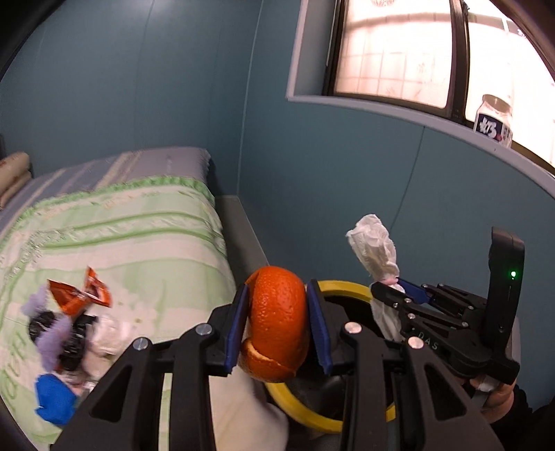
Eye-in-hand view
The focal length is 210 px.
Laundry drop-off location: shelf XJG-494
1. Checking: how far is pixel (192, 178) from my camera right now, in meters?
0.874 metres
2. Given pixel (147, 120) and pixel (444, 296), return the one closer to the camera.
pixel (444, 296)
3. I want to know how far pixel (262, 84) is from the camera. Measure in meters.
1.053 metres
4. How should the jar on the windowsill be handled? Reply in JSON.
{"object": "jar", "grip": "gentle but firm, around the body", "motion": "slow", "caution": "keep upright and don't knock it off the sill"}
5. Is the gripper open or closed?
Partly open, around something
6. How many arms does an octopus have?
Eight arms
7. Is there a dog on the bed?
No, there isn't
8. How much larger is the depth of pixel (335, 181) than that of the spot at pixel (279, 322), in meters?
0.485 metres
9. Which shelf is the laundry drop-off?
The laundry drop-off is shelf XJG-494.
